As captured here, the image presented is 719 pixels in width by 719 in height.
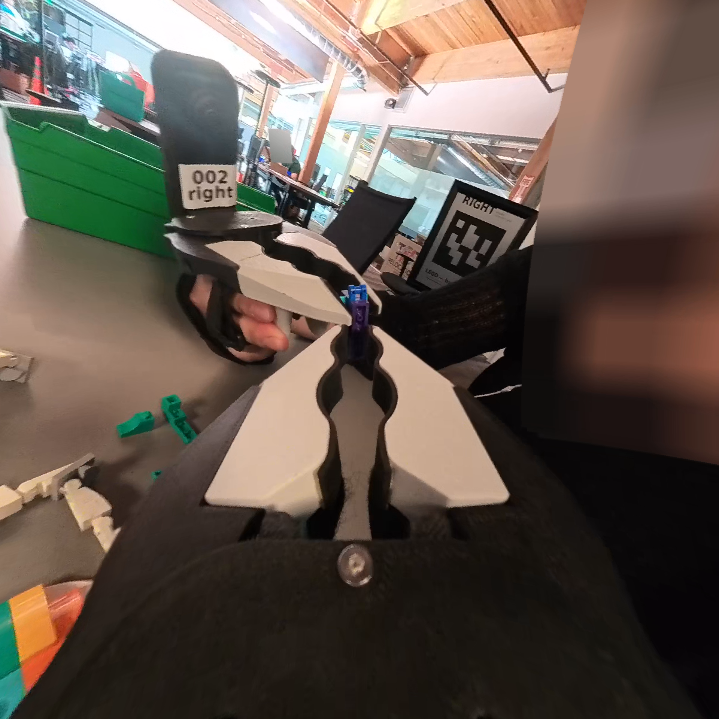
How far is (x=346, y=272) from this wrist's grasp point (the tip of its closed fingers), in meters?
0.032

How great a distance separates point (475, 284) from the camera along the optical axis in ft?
1.289

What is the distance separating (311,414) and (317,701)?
0.055m

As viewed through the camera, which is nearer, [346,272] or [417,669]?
[417,669]

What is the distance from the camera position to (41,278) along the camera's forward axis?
25.9 centimetres

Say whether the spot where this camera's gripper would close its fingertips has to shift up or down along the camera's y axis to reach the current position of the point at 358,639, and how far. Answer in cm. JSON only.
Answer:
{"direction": "down", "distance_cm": 5.4}

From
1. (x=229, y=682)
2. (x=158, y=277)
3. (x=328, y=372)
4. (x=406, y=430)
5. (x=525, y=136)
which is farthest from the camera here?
(x=525, y=136)

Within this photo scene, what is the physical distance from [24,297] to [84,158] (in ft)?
0.589

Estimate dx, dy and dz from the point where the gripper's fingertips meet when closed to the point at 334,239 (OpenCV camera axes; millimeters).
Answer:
(-93, -429, 960)

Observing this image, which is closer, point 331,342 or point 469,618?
point 469,618

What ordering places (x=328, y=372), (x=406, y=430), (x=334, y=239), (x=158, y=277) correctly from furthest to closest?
1. (x=334, y=239)
2. (x=158, y=277)
3. (x=328, y=372)
4. (x=406, y=430)

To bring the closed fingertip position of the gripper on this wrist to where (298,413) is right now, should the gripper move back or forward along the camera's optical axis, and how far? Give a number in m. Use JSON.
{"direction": "back", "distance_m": 0.067}

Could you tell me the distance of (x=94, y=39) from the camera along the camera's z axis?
4.104 meters

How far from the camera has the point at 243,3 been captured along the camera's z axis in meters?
4.018

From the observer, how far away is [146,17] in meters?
4.249

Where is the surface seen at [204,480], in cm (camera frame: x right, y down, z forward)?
(-3.4, 2.7, 6.7)

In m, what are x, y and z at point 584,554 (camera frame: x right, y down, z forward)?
(0.041, 0.036, 0.055)

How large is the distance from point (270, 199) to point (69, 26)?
6.414 meters

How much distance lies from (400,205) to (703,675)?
3.115ft

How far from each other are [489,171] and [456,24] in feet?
5.749

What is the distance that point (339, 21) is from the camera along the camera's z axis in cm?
428.5

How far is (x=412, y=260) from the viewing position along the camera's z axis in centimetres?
447.8

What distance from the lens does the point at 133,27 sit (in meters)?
4.243

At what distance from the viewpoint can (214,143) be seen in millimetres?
194

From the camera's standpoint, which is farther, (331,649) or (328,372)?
(328,372)

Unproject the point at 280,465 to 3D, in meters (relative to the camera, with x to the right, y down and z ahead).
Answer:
(-0.019, 0.025, 0.071)

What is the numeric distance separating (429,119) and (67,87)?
488.6 cm
